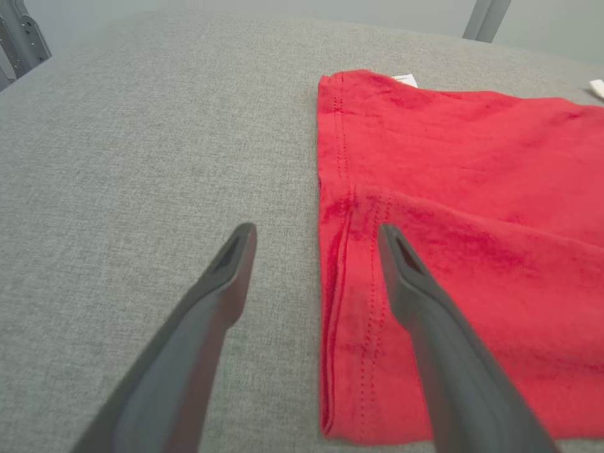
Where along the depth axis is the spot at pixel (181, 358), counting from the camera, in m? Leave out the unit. 0.065
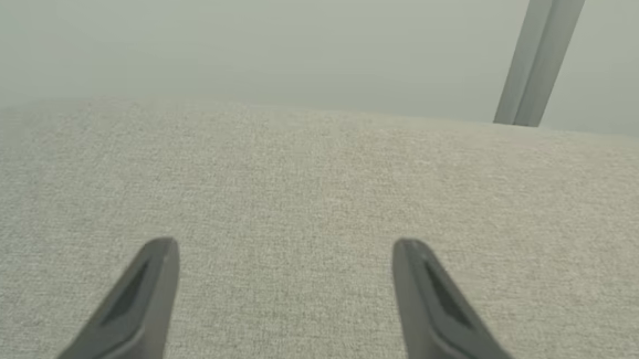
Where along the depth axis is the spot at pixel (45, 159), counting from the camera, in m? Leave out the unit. 0.357
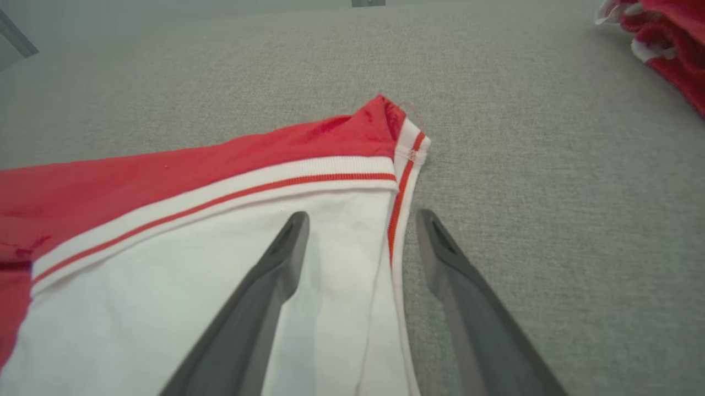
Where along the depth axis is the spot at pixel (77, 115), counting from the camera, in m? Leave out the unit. 0.221
